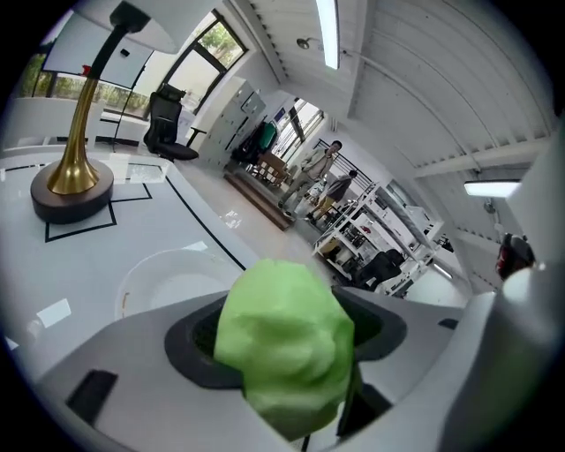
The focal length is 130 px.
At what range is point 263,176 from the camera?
3513 mm

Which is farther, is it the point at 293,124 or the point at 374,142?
the point at 293,124

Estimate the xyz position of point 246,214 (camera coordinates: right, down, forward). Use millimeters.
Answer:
(-613, -213, 2149)

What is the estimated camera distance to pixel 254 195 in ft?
8.98

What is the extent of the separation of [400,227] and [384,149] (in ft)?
5.89

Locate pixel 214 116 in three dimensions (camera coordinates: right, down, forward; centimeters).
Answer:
(-120.3, -192.2, 178.8)

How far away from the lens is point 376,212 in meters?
2.15

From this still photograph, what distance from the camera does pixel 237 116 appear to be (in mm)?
2067

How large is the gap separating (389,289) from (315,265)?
181.4 centimetres

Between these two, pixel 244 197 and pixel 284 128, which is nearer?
pixel 244 197

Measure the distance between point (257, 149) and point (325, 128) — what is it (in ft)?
9.05

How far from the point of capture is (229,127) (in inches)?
84.96

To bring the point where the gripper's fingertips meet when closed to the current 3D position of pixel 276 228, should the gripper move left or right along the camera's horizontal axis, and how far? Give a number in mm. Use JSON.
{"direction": "left", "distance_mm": 143}

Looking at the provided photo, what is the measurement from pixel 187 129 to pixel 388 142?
385.4 centimetres

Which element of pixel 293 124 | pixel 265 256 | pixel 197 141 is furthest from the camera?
pixel 293 124

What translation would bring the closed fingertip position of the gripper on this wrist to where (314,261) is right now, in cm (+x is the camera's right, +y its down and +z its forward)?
(57.8, 61.2, 236.4)

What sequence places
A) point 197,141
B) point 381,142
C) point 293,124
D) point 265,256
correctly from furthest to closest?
point 293,124, point 381,142, point 197,141, point 265,256

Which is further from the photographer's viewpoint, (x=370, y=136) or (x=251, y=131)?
(x=251, y=131)

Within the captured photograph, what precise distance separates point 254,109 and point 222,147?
106.2 cm

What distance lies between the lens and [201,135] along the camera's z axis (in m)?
1.91

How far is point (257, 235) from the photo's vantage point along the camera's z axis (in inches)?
74.30

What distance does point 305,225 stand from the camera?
10.167 ft

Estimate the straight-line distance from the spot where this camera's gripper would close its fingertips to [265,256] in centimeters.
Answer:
158.2

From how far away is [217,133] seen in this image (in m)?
2.06

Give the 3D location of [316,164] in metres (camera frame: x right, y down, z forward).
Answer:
(0.615, -1.184, 2.364)

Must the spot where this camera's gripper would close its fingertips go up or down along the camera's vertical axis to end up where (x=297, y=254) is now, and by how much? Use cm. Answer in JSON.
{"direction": "down", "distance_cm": 42.2}

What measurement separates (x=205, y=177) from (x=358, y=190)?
4.55 meters
